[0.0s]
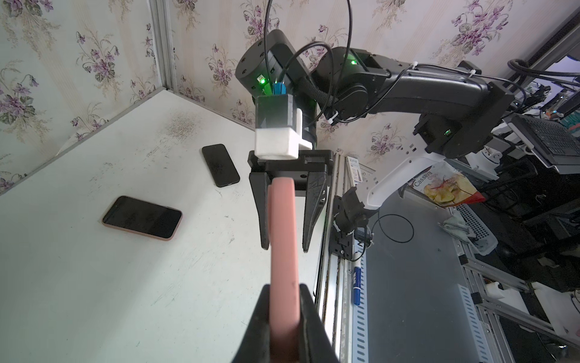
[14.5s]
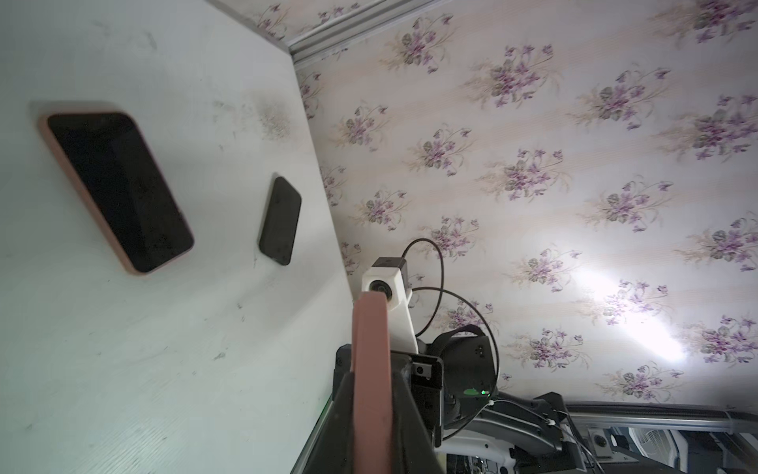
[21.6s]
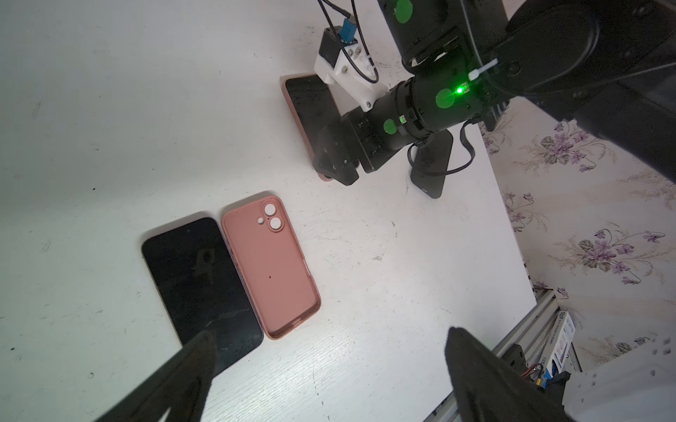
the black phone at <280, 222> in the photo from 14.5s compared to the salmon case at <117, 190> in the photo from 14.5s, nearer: the salmon case
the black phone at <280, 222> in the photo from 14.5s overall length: 6.0 in
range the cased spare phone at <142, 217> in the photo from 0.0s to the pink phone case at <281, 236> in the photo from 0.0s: 20.4 in
